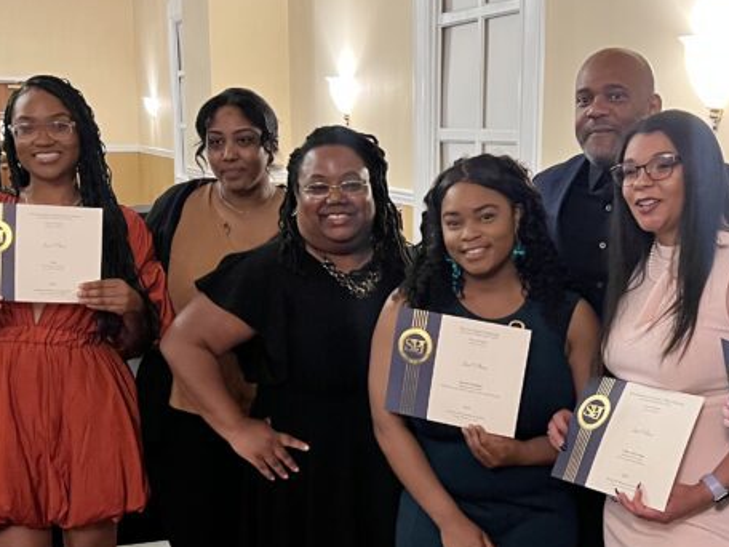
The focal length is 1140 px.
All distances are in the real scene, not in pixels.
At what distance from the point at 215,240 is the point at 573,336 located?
0.93m

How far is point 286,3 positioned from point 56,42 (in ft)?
26.6

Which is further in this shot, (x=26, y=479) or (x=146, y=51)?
(x=146, y=51)

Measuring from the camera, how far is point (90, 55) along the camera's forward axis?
1528 centimetres

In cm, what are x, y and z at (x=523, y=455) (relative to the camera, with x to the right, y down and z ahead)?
(27, 31, 190)

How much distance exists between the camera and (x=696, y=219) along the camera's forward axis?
5.68ft

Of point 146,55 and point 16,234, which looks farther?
point 146,55

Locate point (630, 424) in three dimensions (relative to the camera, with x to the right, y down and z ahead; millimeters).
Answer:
(413, 234, 1753)

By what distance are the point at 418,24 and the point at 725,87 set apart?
2.58 meters

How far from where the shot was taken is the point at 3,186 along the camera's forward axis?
8.47 feet

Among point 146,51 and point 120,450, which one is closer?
point 120,450

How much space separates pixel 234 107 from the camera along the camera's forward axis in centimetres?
249

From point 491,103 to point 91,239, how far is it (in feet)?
10.6

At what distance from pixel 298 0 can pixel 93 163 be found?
5.55 metres

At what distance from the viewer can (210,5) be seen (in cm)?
780

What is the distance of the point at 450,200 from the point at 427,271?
132 millimetres

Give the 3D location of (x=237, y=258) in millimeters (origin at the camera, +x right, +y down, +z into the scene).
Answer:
(-240, -26, 2176)

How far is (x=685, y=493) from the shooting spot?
174 centimetres

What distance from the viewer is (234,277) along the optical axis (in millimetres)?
2156

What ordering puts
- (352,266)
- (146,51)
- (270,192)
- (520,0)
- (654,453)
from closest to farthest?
(654,453)
(352,266)
(270,192)
(520,0)
(146,51)

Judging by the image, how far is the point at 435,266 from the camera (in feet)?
6.40

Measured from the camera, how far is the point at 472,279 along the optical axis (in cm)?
195

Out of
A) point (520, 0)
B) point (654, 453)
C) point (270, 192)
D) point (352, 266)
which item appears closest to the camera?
point (654, 453)
